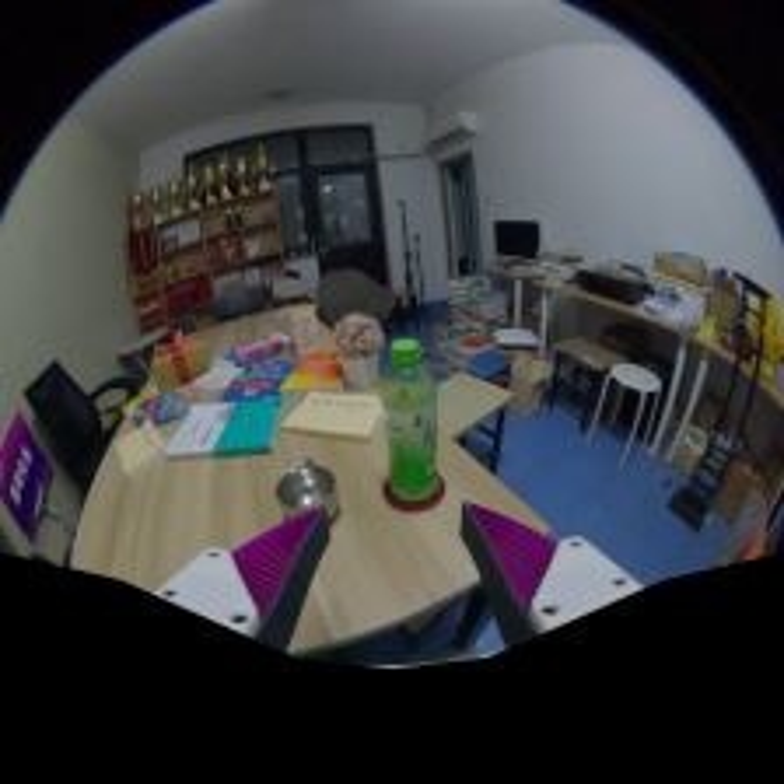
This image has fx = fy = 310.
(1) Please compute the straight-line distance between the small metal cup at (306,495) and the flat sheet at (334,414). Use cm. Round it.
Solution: 24
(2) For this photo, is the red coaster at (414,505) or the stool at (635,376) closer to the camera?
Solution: red coaster
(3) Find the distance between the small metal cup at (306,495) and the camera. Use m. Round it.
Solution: 0.37
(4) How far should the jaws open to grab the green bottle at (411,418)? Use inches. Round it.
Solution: 2
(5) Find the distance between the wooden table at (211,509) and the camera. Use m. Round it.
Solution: 0.39
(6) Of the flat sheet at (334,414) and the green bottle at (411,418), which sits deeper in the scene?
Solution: flat sheet
